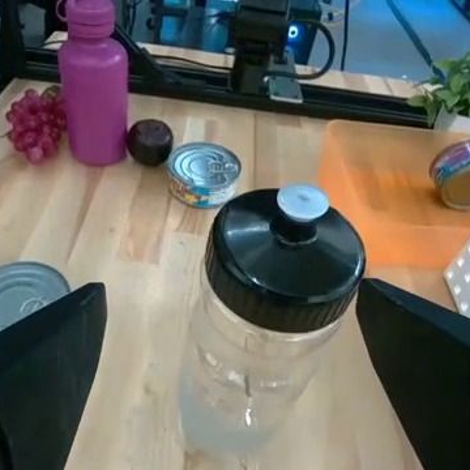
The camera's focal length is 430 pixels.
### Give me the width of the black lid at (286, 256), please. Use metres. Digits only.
0.065

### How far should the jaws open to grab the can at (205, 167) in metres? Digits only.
0.080

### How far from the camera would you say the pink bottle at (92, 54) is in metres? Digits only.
0.430

